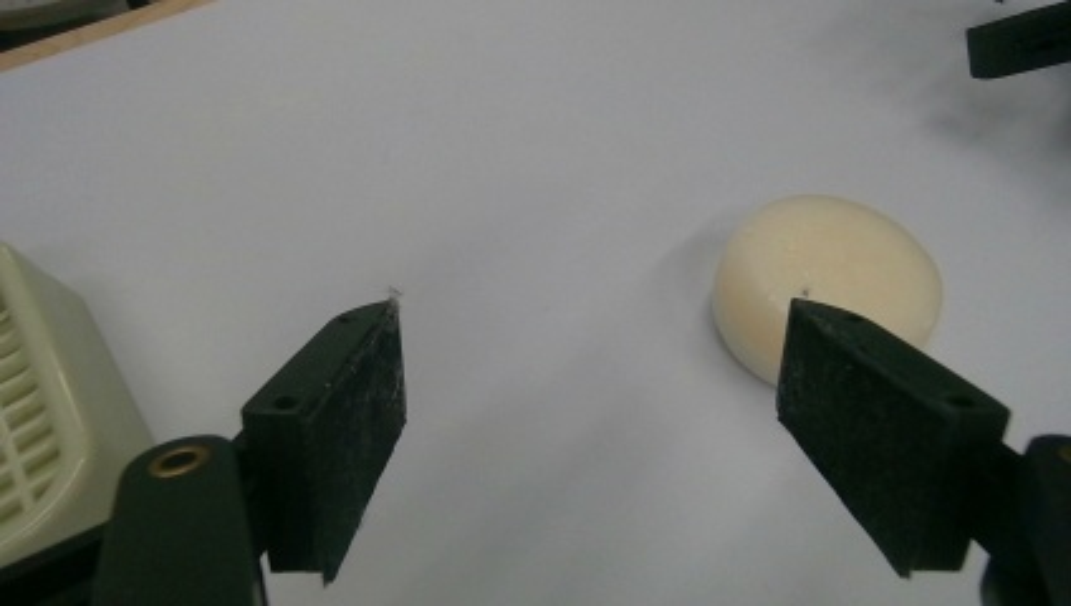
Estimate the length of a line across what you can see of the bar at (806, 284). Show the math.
Actual size ≈ 7.0 cm
Endpoints: (710, 308), (929, 254)
Apparent size = √((929 − 710)² + (308 − 254)²) = 226 px
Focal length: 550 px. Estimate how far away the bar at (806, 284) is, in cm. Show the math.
Distance from the camera = focal length × actual size / apparent size = 550 × 7.0 / 226 = 17.0 cm
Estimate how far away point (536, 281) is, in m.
0.210
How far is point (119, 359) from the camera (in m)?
0.192
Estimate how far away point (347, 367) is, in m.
0.077
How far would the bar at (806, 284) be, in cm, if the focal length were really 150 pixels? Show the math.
Distance from the camera = focal length × actual size / apparent size = 150 × 7.0 / 226 = 4.6 cm
